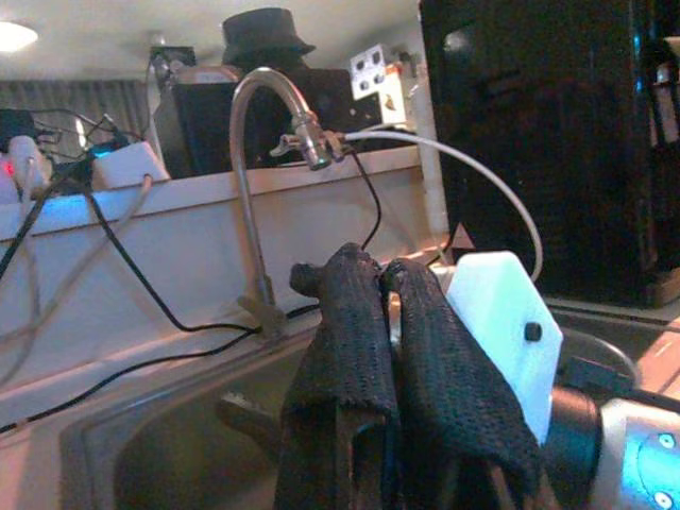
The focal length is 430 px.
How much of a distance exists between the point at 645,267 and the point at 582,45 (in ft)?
0.86

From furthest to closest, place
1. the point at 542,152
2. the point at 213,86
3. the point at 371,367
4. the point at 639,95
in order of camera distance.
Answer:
the point at 213,86 → the point at 542,152 → the point at 639,95 → the point at 371,367

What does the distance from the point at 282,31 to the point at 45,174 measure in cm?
43.9

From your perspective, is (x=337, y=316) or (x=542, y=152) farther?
(x=542, y=152)

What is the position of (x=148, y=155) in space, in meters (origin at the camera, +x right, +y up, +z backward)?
(-0.223, 0.121, -0.486)

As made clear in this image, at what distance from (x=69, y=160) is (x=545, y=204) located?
0.59 meters

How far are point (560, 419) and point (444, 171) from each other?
56.3 centimetres

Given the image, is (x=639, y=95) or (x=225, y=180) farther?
(x=225, y=180)

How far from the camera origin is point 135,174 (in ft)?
1.57

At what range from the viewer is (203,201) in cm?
55.2

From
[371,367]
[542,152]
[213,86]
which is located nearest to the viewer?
[371,367]

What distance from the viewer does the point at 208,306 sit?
1.889 ft

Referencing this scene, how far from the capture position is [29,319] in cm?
45.3

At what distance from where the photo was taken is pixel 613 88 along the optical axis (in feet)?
1.51

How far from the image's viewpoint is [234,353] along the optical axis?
0.56 metres

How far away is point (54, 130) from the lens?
52.5 centimetres

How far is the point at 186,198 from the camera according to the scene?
53.8 cm

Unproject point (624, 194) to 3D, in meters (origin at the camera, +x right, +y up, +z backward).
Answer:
(0.319, 0.076, -0.482)

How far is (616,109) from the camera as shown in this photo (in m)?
0.46

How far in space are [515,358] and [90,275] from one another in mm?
500

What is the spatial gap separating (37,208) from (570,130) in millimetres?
595

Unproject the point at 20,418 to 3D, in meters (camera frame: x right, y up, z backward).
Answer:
(-0.346, -0.167, -0.458)

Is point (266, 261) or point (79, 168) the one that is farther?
point (266, 261)
